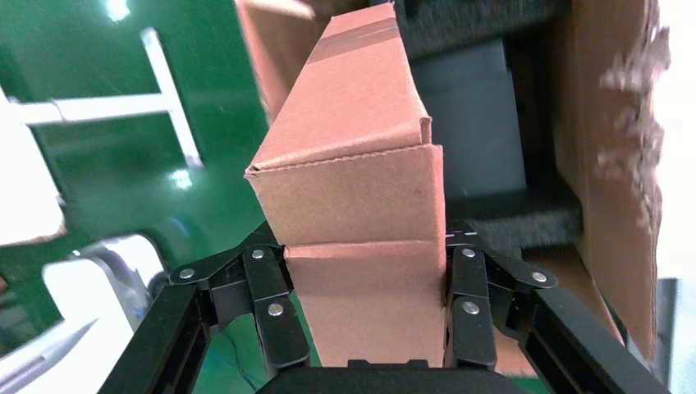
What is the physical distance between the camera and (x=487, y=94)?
0.470m

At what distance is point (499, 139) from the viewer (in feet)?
1.604

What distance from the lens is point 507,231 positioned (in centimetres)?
45.9

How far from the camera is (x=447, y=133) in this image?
506mm

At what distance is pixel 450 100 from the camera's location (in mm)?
487

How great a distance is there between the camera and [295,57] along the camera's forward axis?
35.6 cm

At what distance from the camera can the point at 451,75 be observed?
0.474 m

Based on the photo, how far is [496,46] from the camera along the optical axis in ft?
1.472
